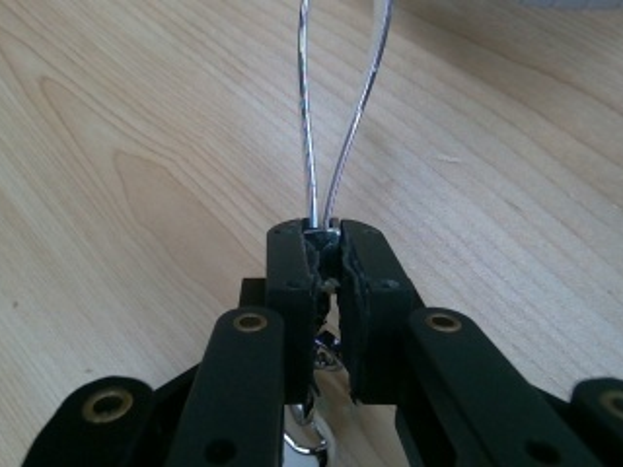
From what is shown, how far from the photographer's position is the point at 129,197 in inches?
6.48

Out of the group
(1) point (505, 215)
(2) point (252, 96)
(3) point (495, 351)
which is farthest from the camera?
(2) point (252, 96)

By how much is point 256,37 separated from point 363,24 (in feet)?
0.14

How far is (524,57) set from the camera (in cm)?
15.3

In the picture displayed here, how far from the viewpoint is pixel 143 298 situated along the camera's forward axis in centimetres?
15.4

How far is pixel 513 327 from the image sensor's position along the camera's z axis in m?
0.13

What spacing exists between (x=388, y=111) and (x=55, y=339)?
15.2 centimetres

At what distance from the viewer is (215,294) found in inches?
5.92

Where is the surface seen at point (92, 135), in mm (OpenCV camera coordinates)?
(-93, -42, 174)

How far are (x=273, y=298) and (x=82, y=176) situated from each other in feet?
0.44

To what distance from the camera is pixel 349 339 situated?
3.42 inches

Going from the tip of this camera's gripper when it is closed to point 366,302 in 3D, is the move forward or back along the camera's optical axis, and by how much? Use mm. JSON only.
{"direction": "back", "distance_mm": 34}

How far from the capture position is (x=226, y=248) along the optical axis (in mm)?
154

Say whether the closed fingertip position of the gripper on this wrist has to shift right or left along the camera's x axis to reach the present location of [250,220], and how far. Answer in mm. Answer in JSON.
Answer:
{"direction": "left", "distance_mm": 25}

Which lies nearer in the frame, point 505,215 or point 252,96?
point 505,215

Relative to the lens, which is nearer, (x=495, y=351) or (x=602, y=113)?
(x=495, y=351)

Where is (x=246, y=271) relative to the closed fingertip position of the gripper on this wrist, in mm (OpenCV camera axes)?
(-26, 7, 38)

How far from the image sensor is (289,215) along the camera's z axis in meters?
0.15

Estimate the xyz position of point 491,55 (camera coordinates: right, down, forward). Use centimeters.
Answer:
(6.4, -6.4, 15.5)

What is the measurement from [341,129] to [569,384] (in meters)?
0.11

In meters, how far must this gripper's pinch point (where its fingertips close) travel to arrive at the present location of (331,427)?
0.06

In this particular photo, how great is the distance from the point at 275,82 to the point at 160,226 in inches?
2.83

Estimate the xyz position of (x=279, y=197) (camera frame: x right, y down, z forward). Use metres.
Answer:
(-0.012, -0.013, 0.155)

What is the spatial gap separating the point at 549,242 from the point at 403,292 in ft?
0.28

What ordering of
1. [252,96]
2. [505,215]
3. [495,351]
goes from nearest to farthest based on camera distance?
[495,351]
[505,215]
[252,96]

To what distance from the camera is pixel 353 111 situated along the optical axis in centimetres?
15.8

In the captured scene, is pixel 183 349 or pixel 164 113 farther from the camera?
pixel 164 113
